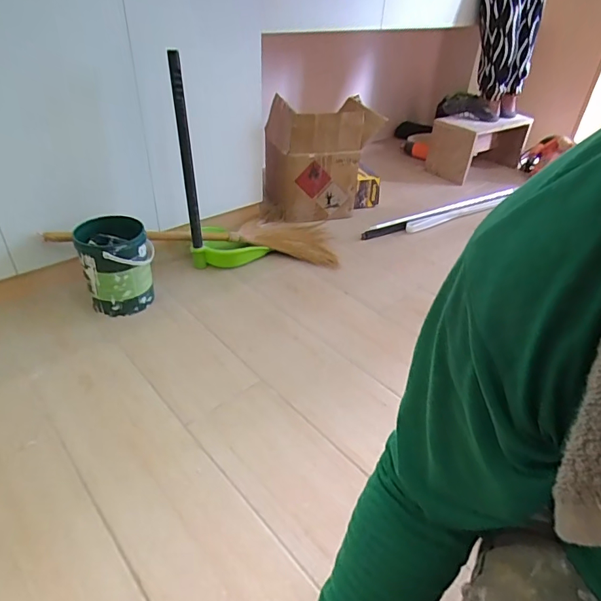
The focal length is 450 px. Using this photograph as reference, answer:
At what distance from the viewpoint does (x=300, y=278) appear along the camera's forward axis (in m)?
1.32

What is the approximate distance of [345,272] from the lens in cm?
136.8

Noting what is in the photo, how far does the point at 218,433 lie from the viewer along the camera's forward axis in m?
0.89

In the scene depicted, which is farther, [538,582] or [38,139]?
[38,139]

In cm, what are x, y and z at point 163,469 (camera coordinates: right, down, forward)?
(-24.9, 30.9, 81.8)

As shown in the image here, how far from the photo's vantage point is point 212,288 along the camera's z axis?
1.26 meters

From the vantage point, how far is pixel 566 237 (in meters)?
0.18

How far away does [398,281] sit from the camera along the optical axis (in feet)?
4.34

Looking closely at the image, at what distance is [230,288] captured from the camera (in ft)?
4.18

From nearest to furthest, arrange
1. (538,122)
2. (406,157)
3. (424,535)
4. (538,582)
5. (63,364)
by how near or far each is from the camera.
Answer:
(538,582), (424,535), (63,364), (538,122), (406,157)

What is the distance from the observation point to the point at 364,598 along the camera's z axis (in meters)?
0.36

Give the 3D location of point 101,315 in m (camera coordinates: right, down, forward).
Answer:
(-0.504, 0.037, 1.139)

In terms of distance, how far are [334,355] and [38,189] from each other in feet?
3.59

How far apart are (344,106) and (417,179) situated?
1.455ft

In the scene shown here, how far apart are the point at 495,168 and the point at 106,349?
66.86 inches

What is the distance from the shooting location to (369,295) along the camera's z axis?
4.186 feet

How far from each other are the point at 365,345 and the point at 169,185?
2.701ft

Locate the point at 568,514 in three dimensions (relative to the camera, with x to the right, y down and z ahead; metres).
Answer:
(0.102, 0.081, 0.171)

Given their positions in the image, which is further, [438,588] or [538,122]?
[538,122]

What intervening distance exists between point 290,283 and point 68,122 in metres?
0.75

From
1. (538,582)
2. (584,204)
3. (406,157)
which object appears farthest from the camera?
(406,157)

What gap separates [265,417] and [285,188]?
33.51 inches

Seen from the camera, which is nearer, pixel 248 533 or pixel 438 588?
pixel 438 588
